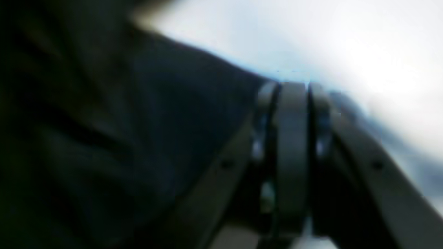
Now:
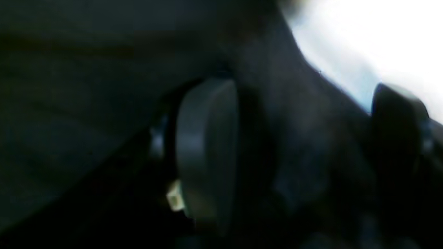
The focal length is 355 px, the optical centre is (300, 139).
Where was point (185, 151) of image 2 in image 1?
moved
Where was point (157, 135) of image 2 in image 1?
on the gripper
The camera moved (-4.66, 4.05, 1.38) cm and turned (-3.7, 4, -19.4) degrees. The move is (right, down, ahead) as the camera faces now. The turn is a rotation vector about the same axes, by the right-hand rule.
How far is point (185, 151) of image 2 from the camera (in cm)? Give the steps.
Same point in image 1: it moved, so can't triangulate
Depth ≈ 8.3 cm
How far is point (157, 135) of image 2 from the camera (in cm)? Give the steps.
Same point in image 1: it moves with the camera, so can't triangulate
Depth ≈ 8.3 cm
